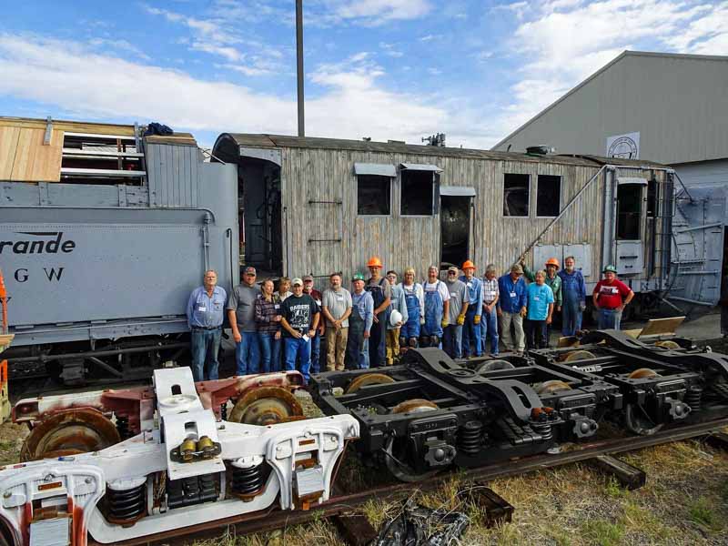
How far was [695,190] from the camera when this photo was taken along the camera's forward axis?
44.7 ft

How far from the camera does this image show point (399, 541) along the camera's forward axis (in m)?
3.68

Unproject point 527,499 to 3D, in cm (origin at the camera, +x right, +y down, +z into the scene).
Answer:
(134, 185, 439)

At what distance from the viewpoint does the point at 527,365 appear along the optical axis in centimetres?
584

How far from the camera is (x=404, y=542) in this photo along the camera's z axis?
3688 mm

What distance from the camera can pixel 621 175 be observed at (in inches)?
469

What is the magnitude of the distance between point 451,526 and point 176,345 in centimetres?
525

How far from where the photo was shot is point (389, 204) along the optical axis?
9.54m

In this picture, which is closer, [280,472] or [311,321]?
[280,472]

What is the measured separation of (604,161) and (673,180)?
2.36 m

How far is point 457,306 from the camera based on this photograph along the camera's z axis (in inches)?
344

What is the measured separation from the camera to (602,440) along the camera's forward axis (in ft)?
17.9

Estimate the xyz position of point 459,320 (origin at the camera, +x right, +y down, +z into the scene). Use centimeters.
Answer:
(155, 78, 877)

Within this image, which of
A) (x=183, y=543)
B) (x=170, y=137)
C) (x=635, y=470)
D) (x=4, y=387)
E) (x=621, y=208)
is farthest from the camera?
(x=621, y=208)

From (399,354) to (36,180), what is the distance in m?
5.59

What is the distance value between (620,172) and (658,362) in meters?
7.25

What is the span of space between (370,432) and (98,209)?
5.16 metres

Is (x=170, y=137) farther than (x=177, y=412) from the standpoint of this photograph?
Yes

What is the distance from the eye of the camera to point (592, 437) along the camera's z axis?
5719 mm

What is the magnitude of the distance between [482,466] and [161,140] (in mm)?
5935

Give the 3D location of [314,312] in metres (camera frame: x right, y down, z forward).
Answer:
(-0.71, 0.57, 7.72)

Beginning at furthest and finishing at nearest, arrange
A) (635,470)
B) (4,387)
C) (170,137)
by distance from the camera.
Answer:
(170,137) > (4,387) > (635,470)

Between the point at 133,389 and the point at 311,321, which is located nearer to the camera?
the point at 133,389
